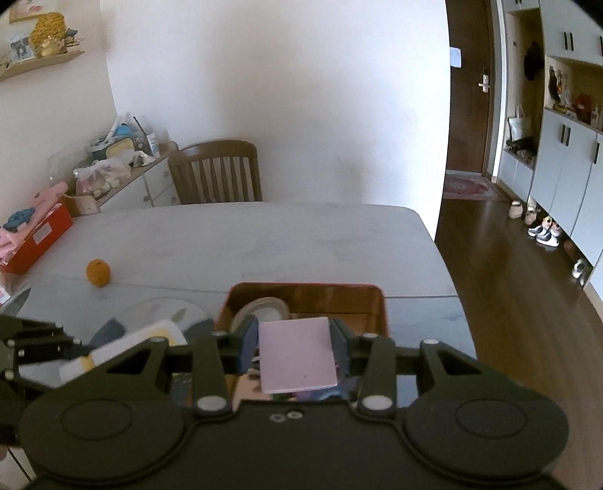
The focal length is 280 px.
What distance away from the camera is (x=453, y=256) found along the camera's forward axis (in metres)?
1.540

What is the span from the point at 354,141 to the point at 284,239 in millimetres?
808

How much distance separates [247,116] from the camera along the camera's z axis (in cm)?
111.1

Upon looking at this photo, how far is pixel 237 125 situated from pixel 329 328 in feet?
3.986

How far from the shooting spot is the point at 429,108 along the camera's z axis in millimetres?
962

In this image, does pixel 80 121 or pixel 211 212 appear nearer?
pixel 211 212

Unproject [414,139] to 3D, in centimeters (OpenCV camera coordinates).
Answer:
(51.9, -51.4, 106.2)

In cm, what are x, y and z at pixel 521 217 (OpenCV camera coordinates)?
(192.1, -34.5, 179.6)

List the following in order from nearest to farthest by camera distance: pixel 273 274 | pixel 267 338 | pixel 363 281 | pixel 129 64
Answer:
pixel 267 338 < pixel 363 281 < pixel 273 274 < pixel 129 64

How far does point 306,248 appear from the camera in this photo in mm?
487

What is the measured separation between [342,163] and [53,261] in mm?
1165

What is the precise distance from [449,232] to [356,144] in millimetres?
1067

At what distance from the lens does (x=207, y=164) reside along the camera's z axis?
1.221 meters

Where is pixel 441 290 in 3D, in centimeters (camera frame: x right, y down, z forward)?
(21.6, 4.7, 37.3)

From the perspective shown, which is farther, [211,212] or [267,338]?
[211,212]

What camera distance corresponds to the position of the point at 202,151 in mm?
1168

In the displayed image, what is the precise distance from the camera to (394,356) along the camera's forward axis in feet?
0.263

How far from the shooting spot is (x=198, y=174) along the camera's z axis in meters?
1.252

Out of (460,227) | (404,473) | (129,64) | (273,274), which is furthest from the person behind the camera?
(460,227)

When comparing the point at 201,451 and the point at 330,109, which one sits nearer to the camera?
the point at 201,451

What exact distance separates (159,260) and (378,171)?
1.007m

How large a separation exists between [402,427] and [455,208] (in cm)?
236.2

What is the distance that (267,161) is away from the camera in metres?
1.230
